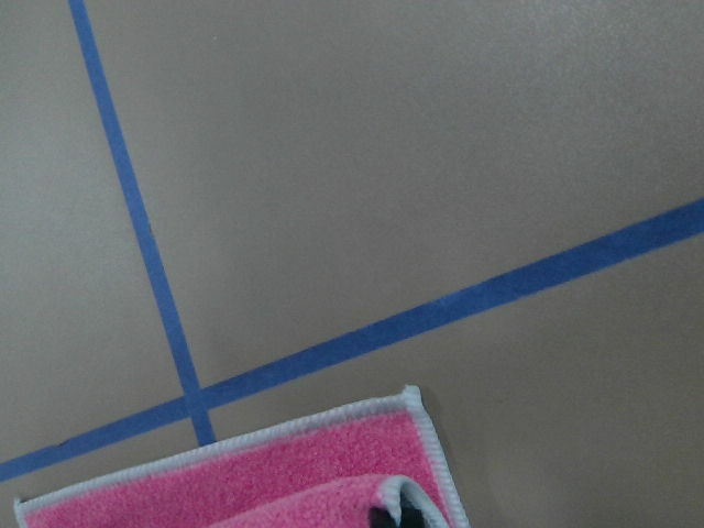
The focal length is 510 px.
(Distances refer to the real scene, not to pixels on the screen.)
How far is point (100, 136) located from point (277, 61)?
0.109m

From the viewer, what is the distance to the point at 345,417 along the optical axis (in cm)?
20.4

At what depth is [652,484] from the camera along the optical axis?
0.163 metres

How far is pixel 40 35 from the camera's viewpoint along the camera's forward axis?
283 millimetres

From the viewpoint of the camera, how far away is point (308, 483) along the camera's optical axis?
0.209 meters

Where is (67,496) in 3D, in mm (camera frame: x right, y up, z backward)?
(-149, -123, -265)

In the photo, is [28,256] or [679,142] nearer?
[679,142]

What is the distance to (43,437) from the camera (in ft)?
0.906

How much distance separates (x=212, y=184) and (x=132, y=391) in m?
0.111

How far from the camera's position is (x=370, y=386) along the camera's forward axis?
202 mm

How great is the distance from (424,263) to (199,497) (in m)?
0.148

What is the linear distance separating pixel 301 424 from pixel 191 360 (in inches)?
2.50

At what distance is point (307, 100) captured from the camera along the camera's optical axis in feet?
0.708

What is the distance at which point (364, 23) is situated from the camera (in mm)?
206

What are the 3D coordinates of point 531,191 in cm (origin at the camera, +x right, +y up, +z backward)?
(6.3, 2.5, -17.9)

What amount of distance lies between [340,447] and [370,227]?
8.9 centimetres

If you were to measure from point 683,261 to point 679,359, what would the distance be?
3.1 cm

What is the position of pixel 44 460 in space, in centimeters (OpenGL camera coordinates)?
(-16.8, -10.8, -27.6)

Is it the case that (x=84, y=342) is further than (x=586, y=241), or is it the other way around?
(x=84, y=342)

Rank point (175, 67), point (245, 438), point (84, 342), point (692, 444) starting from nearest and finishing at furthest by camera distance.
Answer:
point (692, 444) < point (245, 438) < point (175, 67) < point (84, 342)

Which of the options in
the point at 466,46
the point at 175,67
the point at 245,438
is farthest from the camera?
the point at 175,67

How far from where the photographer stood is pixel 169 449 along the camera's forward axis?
0.791 feet
